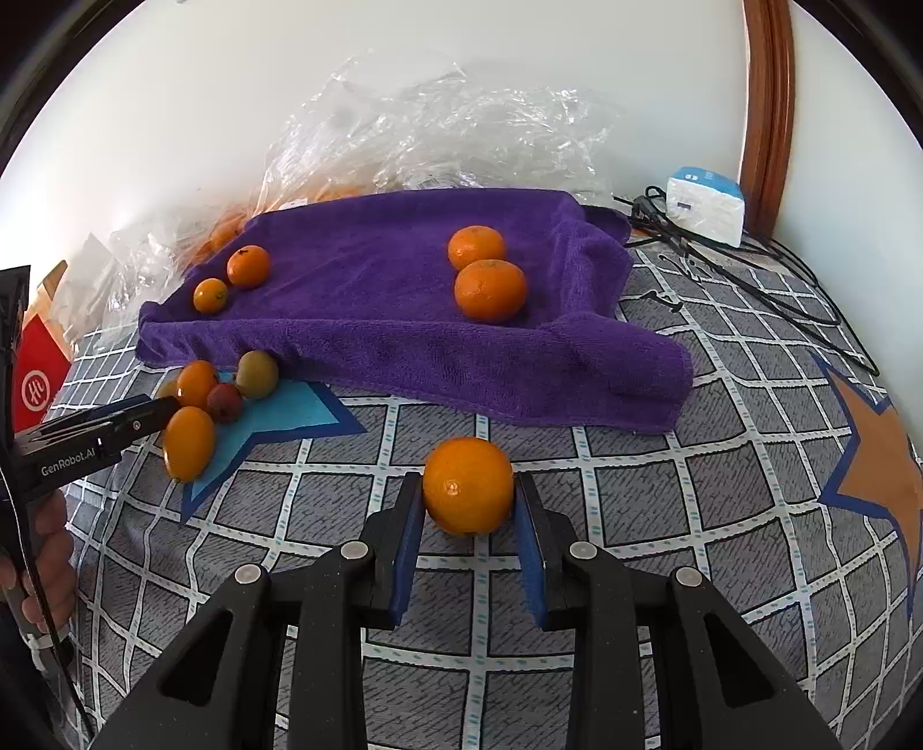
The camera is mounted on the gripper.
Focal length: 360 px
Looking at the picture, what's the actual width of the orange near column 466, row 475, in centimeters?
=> 2.8 cm.
